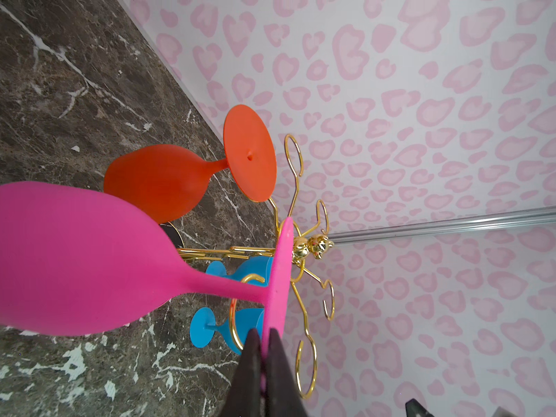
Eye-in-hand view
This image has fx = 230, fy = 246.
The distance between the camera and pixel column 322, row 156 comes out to 27.5 inches.
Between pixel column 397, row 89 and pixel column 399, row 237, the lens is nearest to pixel column 397, row 89.
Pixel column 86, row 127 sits 13.8 inches from the camera.
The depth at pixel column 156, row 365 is 15.5 inches.
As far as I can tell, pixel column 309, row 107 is 23.3 inches from the camera.
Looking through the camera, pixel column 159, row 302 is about 4.8 inches away.
